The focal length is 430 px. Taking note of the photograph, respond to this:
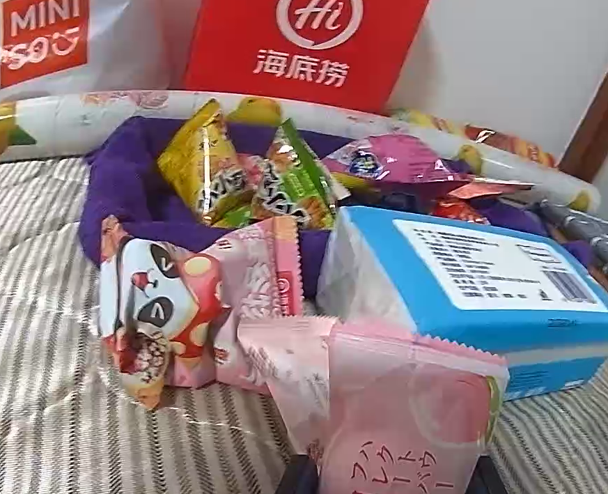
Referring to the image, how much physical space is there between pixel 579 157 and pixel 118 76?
0.762 metres

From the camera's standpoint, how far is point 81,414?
0.141 metres

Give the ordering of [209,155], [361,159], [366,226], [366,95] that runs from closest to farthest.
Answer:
[366,226]
[209,155]
[361,159]
[366,95]

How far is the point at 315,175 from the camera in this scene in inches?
9.20

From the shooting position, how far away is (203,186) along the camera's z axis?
26.4 centimetres

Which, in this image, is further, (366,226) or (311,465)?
(366,226)

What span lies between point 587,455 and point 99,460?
0.737 feet

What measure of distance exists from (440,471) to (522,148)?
655mm

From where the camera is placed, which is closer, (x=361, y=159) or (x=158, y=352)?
(x=158, y=352)

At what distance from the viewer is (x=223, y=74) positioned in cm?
40.9

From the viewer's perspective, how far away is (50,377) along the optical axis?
152mm

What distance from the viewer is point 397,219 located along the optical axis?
0.200 metres

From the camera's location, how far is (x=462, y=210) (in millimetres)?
344

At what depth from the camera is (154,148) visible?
1.088ft

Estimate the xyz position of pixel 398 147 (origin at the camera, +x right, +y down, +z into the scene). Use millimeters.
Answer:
(72, -82, 332)

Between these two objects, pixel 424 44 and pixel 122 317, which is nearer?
pixel 122 317

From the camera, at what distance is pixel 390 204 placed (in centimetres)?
34.3

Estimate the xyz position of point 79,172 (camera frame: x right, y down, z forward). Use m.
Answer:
(-0.190, -0.073, 0.324)

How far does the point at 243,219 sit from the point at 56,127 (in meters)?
0.209

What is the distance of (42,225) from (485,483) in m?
0.285

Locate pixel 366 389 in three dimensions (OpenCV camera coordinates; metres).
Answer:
(0.015, 0.035, 0.099)

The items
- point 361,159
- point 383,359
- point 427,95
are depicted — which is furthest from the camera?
point 427,95

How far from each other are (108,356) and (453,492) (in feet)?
0.486
